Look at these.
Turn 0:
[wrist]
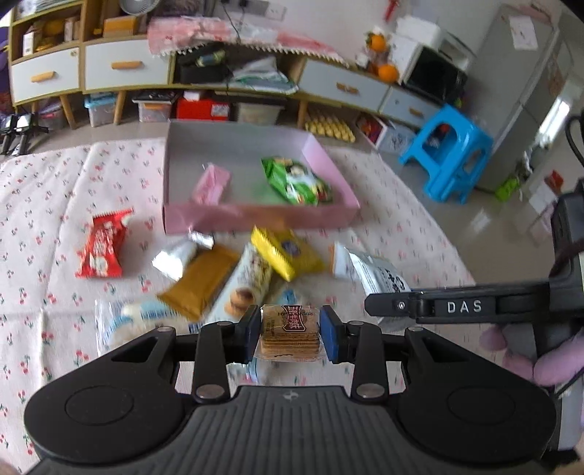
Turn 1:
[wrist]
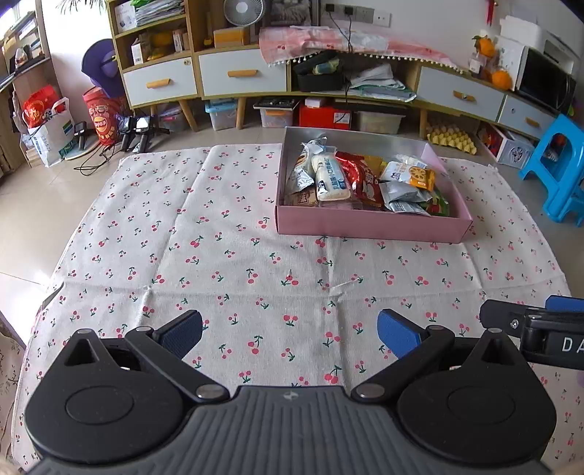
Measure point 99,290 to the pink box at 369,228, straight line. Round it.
13 in.
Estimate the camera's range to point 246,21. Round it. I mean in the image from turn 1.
32 in.
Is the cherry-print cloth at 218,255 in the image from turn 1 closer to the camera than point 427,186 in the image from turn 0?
Yep.
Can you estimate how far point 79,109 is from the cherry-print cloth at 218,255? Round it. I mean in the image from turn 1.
65 in.
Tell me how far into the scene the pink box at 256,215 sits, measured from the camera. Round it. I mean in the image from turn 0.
12 in.
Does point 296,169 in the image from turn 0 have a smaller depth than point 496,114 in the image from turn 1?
Yep.
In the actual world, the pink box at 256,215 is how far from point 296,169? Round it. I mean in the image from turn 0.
4 in.
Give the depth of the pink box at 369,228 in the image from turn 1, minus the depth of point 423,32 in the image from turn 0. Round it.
-23 in.
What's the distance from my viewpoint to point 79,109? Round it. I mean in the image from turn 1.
43 in.
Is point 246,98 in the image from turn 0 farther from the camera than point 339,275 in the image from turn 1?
Yep.
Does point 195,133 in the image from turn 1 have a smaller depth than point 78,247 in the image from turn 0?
Nope.
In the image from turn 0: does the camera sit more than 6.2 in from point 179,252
Yep.
